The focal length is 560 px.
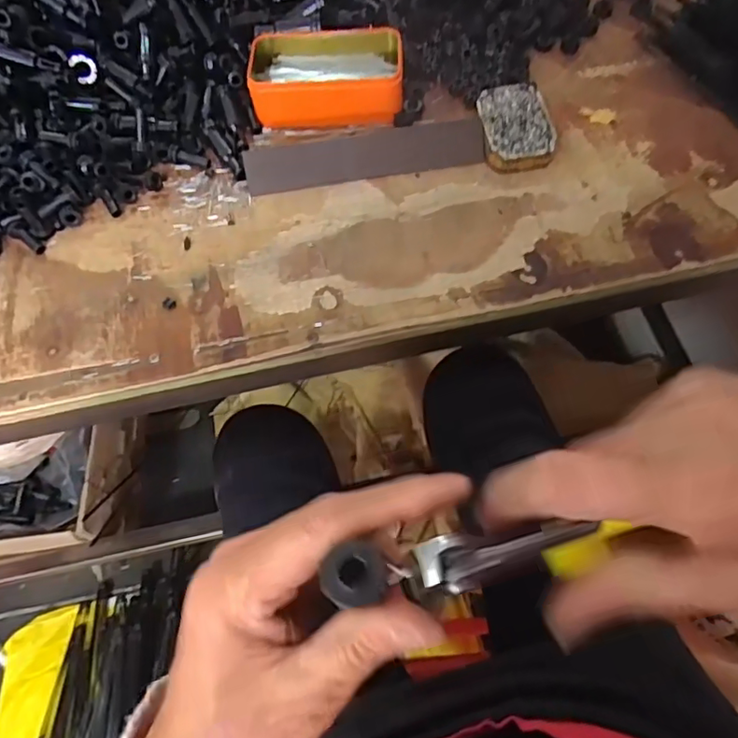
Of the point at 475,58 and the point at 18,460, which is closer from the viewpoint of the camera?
the point at 475,58

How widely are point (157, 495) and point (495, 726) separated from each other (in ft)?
2.942

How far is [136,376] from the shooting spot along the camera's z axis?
1.454 ft

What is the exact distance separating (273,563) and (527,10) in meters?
0.603

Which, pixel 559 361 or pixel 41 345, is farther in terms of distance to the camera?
pixel 559 361

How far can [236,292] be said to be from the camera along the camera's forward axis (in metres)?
0.470

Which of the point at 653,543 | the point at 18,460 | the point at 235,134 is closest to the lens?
the point at 653,543

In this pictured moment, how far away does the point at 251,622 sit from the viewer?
0.592 feet

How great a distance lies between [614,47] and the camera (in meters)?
0.557

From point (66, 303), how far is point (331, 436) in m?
0.737

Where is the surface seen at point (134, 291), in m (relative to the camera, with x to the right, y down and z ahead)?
(-0.197, -0.065, 0.474)

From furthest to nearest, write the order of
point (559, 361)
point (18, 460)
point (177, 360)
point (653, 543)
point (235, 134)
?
1. point (559, 361)
2. point (18, 460)
3. point (235, 134)
4. point (177, 360)
5. point (653, 543)

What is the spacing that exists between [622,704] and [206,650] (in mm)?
371

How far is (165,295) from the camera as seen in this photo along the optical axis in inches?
18.55

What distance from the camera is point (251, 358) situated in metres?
0.445

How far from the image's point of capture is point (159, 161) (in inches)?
20.81

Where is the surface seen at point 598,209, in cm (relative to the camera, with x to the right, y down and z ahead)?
(19.5, -13.6, 47.8)

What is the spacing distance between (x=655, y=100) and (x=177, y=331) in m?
0.479

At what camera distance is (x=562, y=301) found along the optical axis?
45.0 centimetres

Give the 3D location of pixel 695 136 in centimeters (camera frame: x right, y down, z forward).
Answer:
(29.2, -20.8, 50.2)

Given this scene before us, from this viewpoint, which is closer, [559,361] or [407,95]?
[407,95]

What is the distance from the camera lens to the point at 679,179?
1.581 feet

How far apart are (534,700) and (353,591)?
36.6cm
